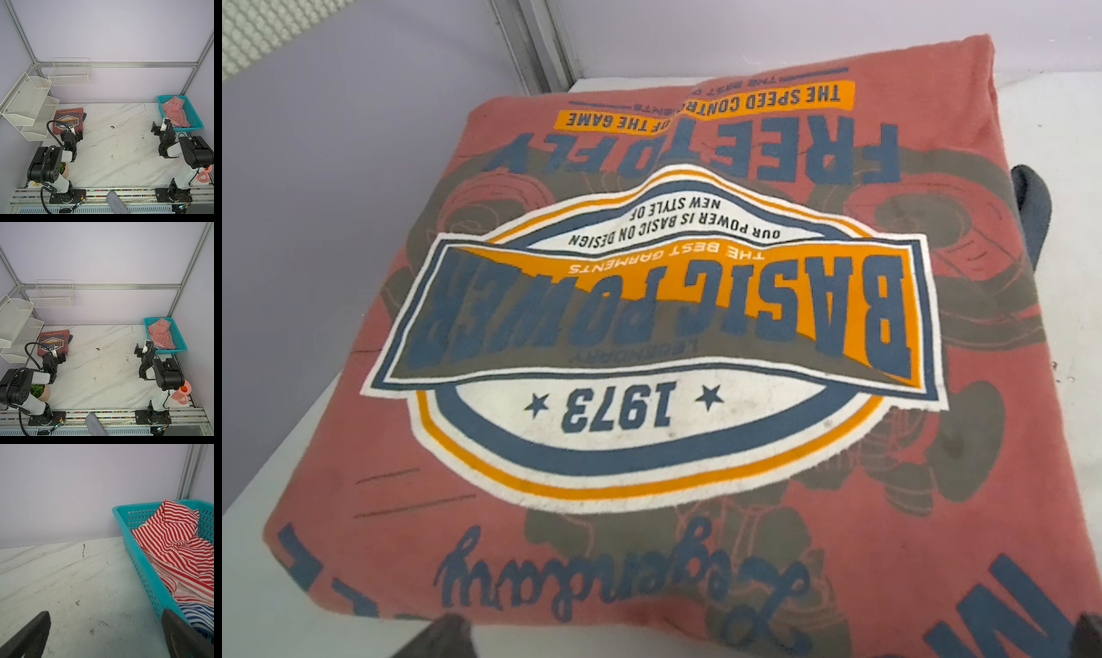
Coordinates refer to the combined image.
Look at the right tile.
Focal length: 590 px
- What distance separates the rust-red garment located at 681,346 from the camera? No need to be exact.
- 17 centimetres.
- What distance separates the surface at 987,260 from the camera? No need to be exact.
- 18 centimetres.
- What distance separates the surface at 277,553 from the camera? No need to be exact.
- 20 centimetres.
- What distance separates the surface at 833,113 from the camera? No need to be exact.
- 23 centimetres.
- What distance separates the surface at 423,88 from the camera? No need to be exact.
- 37 centimetres.
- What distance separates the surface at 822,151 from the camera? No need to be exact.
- 22 centimetres.
